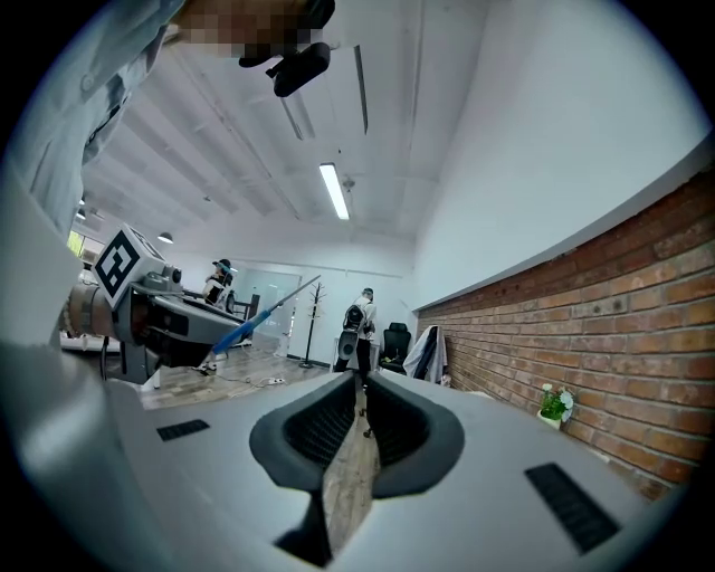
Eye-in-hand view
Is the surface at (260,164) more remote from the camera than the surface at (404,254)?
no
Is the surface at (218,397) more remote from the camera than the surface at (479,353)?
yes
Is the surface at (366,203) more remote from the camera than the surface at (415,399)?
yes
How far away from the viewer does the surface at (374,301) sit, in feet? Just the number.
11.7
